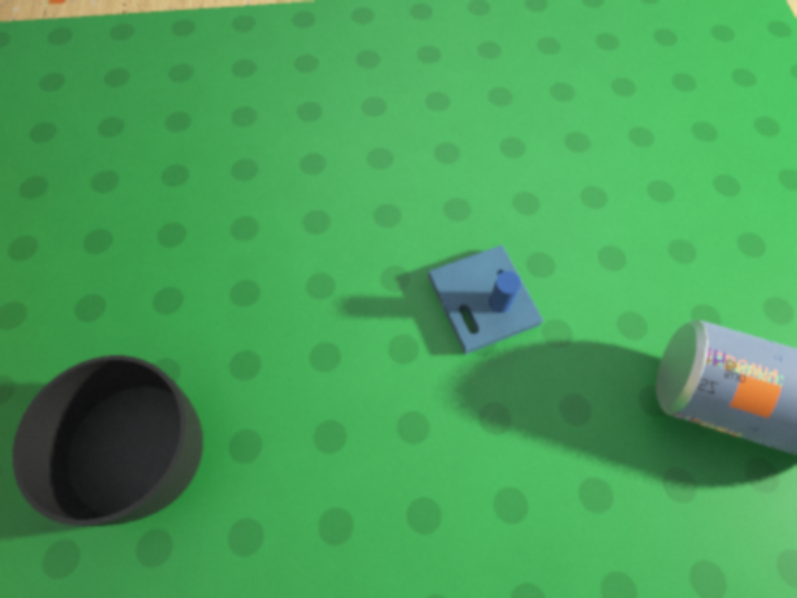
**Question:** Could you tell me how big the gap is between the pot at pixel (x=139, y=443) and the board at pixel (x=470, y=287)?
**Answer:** approximately 7.4 inches

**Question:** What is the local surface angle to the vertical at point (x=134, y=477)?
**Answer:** approximately 90 degrees

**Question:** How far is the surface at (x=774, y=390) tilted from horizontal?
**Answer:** approximately 20 degrees

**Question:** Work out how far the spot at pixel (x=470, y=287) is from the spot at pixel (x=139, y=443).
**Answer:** approximately 10.1 inches

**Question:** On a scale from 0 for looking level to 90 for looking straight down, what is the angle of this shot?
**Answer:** approximately 66 degrees

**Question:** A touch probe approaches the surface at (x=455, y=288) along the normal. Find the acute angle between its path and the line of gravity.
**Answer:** approximately 0 degrees

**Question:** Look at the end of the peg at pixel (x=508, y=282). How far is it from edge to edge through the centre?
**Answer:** approximately 0.7 inches

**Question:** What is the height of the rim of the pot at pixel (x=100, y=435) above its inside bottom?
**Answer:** approximately 1.9 inches

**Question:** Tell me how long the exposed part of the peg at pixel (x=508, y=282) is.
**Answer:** approximately 1.4 inches

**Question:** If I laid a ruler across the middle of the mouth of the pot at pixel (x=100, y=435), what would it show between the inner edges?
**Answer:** approximately 3.7 inches

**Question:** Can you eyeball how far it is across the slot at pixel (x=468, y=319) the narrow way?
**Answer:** approximately 0.3 inches

